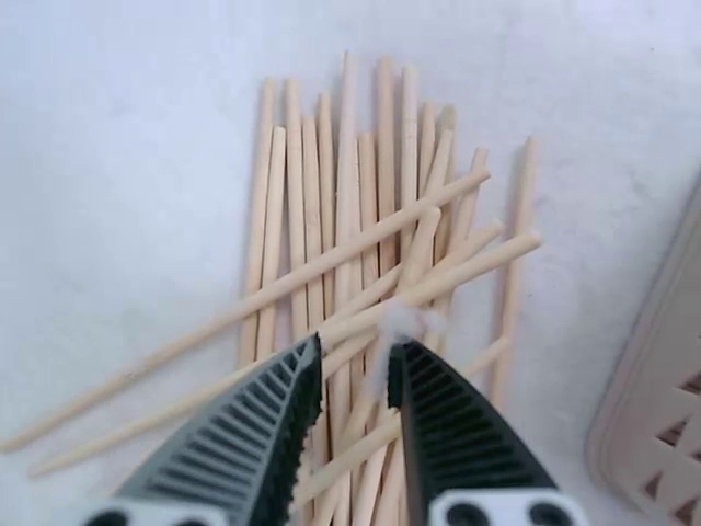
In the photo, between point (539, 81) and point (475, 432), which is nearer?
point (475, 432)

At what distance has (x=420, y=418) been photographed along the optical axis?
100mm

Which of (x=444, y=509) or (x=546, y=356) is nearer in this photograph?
(x=444, y=509)

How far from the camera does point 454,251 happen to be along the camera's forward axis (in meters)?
0.164

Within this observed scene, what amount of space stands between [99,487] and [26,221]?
0.323 feet

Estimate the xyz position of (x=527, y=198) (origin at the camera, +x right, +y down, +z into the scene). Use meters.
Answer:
(0.060, -0.022, 0.169)

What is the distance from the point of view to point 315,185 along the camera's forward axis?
0.559 ft

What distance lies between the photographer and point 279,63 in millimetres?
176

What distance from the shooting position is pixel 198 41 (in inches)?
7.01

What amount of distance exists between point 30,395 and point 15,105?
0.105 m

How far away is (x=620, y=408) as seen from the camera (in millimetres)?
165

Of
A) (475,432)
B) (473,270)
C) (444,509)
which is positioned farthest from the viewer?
(473,270)

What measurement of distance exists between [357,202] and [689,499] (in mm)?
124

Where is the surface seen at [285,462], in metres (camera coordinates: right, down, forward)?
(-0.013, 0.038, 0.095)

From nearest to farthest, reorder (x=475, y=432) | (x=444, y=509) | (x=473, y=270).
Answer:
1. (x=444, y=509)
2. (x=475, y=432)
3. (x=473, y=270)

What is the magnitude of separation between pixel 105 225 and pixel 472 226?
130 millimetres

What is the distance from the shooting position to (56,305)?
17.8cm

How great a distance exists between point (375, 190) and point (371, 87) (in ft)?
0.121

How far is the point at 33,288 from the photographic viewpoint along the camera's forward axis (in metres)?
0.179

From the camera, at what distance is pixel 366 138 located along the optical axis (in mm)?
170

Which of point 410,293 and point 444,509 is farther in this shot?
point 410,293

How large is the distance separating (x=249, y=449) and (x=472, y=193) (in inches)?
4.42

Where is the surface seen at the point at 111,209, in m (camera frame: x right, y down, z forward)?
(-0.086, -0.019, 0.178)
